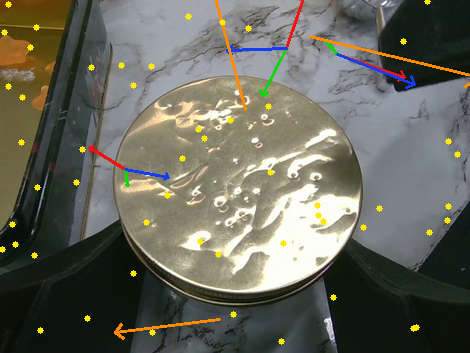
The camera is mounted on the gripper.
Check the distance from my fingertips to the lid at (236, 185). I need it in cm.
~5.5 centimeters.

